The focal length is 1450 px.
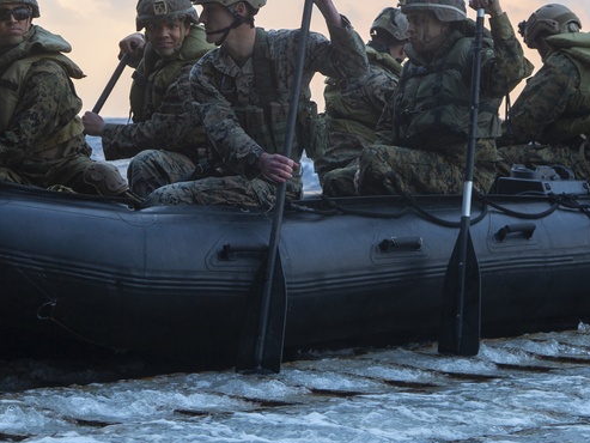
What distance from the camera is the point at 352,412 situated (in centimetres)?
563

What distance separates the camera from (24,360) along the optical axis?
7.00 m

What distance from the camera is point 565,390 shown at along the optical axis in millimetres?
6336

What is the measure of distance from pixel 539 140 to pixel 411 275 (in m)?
2.49

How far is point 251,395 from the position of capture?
20.0ft

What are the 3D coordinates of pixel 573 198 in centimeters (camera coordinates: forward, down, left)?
(836, -13, -161)

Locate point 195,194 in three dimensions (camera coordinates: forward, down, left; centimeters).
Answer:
(716, -13, 49)

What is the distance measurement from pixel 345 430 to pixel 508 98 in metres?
3.37

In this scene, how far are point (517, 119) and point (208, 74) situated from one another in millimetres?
2719

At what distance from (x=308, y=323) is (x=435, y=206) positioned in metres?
1.09

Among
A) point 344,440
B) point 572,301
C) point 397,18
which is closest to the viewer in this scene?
point 344,440

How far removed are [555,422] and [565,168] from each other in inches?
132

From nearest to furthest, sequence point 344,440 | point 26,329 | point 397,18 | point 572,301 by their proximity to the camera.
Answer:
point 344,440
point 26,329
point 572,301
point 397,18

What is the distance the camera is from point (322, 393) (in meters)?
6.22

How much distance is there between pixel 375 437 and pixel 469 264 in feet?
7.33

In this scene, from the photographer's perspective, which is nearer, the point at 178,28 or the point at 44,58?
the point at 44,58

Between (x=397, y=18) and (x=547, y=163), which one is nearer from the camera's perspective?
(x=547, y=163)

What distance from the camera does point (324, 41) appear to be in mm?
7227

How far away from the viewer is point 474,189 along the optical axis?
802 centimetres

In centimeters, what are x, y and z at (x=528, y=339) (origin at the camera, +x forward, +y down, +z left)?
(809, 65, -130)

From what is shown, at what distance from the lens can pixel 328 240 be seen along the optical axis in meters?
6.98

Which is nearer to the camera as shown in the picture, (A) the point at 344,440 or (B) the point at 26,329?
(A) the point at 344,440

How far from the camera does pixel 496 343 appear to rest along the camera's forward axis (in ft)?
25.7
